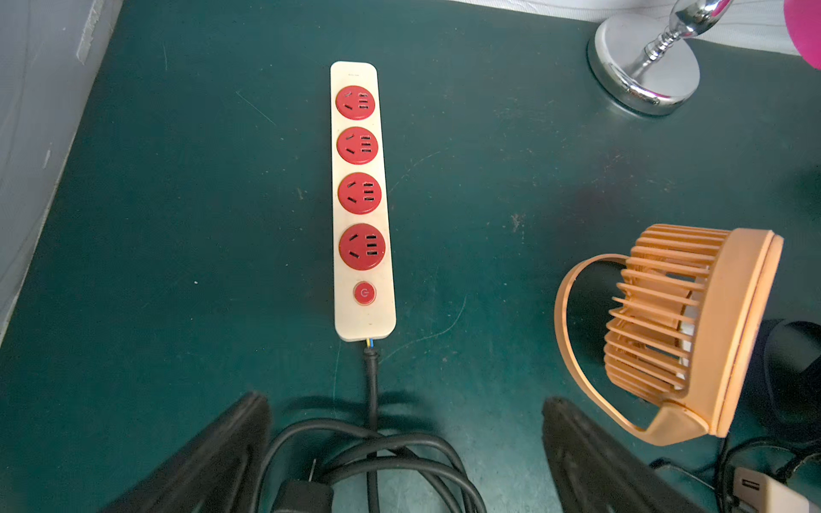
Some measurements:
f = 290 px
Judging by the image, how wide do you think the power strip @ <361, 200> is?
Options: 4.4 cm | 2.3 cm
4.4 cm
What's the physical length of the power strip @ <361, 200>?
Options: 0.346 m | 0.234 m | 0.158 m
0.234 m
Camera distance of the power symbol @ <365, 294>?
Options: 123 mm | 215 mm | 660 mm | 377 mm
215 mm
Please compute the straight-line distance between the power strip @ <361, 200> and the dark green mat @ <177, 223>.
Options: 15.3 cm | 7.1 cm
15.3 cm
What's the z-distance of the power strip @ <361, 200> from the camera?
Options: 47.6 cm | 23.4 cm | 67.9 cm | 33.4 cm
23.4 cm
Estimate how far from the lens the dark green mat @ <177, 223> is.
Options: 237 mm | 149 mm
237 mm
